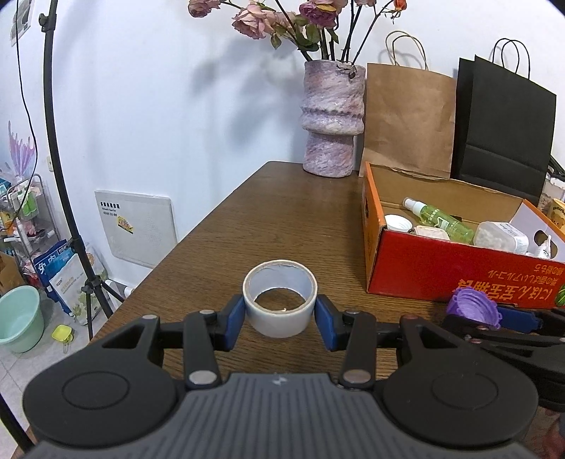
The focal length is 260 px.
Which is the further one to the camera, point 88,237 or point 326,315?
point 88,237

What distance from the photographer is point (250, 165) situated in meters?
0.685

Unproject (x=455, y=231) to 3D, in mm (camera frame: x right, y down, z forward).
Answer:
(236, -6, 300)

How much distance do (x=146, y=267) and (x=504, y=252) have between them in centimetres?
113.3

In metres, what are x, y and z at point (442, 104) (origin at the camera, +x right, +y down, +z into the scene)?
(0.340, -0.277, 0.429)

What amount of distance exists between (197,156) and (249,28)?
43.7 cm

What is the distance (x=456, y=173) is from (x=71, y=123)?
51.73 inches

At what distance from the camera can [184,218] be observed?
2.725ft

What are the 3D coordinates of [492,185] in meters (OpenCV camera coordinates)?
(0.455, -0.109, 0.424)

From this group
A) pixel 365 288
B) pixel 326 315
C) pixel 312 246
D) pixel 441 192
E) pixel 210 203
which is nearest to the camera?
pixel 326 315

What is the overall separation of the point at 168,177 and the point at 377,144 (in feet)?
2.026

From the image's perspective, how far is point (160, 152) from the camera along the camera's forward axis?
73.4 cm

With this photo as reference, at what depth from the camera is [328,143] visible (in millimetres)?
498

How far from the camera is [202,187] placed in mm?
757

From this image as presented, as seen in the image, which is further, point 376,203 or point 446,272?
point 376,203

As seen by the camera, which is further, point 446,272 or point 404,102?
point 404,102

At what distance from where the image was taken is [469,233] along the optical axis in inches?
11.46

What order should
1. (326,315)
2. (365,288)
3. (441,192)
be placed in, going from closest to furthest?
(326,315) < (365,288) < (441,192)

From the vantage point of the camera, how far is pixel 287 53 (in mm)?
518

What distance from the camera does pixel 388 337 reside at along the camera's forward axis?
0.097 metres

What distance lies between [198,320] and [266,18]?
450mm

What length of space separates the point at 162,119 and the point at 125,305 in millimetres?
656

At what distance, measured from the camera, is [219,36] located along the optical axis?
0.523 metres
